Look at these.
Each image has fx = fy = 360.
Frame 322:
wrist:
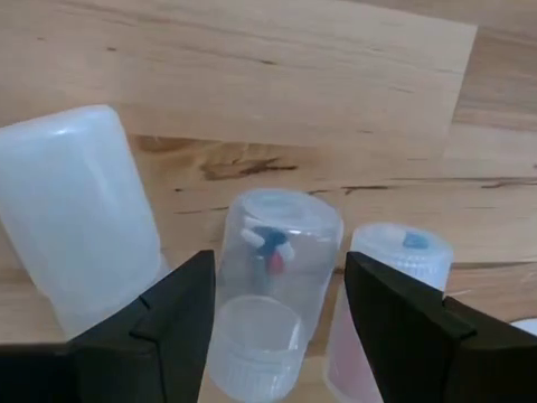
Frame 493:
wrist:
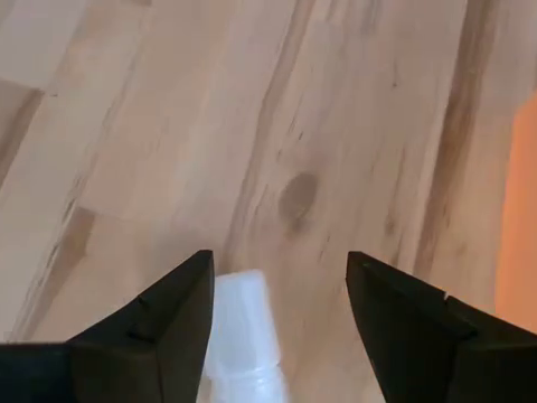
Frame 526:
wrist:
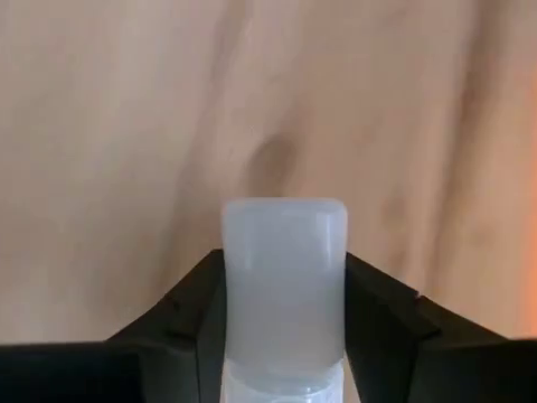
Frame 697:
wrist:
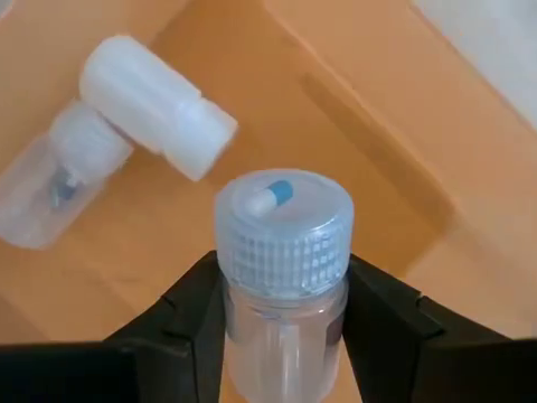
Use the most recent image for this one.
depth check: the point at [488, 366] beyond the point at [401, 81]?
Nope
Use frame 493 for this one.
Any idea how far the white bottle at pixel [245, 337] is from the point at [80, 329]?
0.081 m
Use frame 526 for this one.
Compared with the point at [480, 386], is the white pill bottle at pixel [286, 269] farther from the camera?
Yep
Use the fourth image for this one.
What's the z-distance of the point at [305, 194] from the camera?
0.084 m
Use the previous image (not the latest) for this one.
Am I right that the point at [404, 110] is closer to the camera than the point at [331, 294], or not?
Nope
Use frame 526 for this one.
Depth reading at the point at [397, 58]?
0.149 m
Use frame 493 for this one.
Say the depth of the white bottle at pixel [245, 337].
0.167 m
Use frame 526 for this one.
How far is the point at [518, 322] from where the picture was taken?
0.139 m
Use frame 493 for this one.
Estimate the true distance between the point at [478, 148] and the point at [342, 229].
0.089 m
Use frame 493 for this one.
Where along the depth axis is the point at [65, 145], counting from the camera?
0.193 m
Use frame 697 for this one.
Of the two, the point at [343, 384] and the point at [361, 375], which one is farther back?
The point at [343, 384]
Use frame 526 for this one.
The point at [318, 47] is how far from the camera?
0.144 m
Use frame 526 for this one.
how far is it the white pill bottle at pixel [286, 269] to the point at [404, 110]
0.092 m
